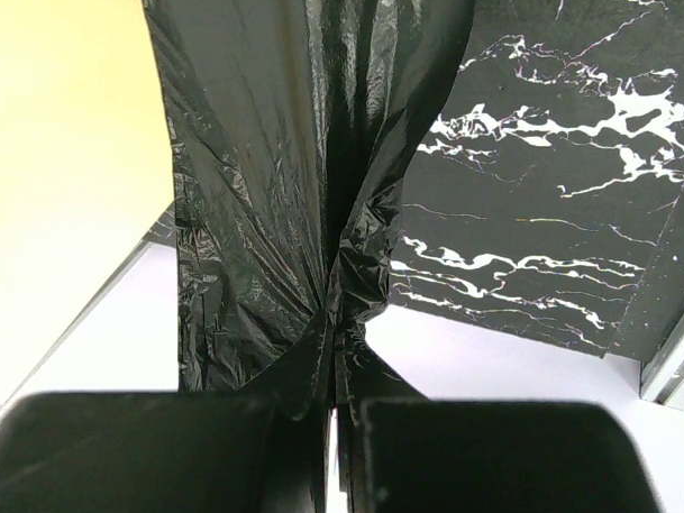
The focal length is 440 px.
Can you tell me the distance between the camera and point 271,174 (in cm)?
17.1

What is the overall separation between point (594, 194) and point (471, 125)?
0.093 m

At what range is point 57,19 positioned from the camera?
0.661ft

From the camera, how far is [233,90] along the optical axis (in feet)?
0.555

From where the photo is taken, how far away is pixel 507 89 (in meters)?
0.260

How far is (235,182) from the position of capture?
18.0 centimetres

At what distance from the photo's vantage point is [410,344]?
505mm

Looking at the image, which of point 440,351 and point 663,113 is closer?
point 663,113

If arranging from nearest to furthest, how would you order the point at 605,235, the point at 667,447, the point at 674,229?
1. the point at 674,229
2. the point at 605,235
3. the point at 667,447

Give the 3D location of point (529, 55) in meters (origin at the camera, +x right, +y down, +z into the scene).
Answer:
(0.103, -0.111, 0.241)

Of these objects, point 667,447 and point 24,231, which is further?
point 667,447

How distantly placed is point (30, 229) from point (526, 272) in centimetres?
34.6

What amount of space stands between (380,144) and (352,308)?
0.201 feet

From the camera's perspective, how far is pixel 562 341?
416 millimetres

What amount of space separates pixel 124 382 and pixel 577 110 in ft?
1.884

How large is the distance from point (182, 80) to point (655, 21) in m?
0.218

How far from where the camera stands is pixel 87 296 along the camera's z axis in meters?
0.266

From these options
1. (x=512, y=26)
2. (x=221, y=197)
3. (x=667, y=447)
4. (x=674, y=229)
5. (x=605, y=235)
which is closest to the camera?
(x=221, y=197)

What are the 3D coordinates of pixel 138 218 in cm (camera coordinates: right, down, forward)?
(-13.4, -2.5, 28.8)

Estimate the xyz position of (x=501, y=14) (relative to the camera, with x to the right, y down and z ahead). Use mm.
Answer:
(85, -129, 232)

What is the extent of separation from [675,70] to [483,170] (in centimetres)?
11.8

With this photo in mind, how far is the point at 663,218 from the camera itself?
278 millimetres

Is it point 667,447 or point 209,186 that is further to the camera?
point 667,447
